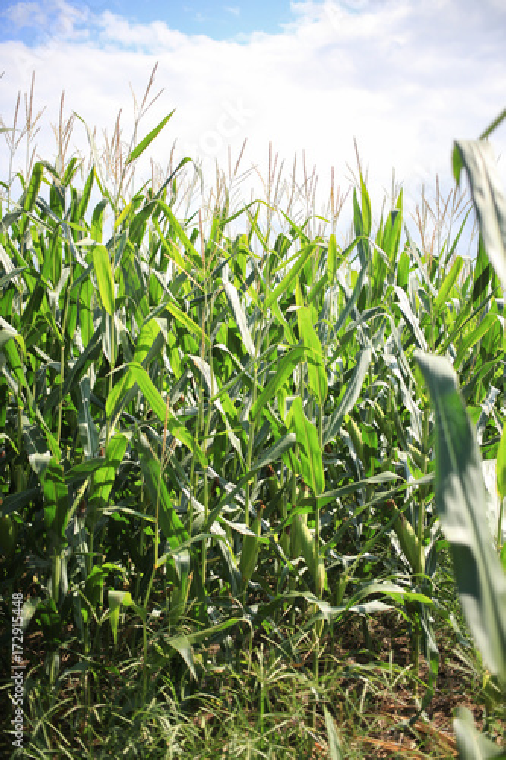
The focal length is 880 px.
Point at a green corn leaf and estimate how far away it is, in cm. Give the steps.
Position in the image: (161, 496)
Edges: (140, 433), (184, 551)
Apparent span = √((184 − 140)² + (551 − 433)²) = 126 px
Physical span ≈ 47.0 cm
Distance = focal length × physical span ÷ apparent span = 880 × 47.0 ÷ 126 = 328.3 cm
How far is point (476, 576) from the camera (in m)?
1.926
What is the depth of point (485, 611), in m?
1.906
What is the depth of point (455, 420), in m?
2.003
